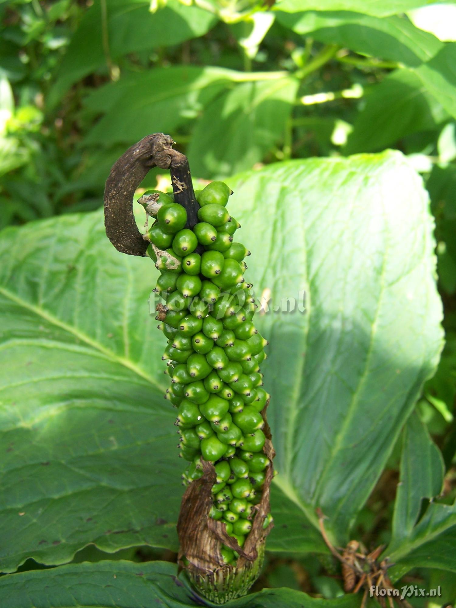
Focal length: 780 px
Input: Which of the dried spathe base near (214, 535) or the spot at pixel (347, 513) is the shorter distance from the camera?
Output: The dried spathe base near (214, 535) is nearer.
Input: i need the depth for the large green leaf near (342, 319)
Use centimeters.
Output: About 31.3 centimeters.
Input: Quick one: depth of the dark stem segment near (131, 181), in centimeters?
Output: Roughly 20.8 centimeters from the viewpoint.
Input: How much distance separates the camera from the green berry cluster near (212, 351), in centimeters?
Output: Approximately 21.9 centimeters.
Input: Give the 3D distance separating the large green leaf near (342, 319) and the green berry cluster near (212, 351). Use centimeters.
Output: approx 10.7 centimeters
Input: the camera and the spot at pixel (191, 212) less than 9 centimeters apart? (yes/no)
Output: no
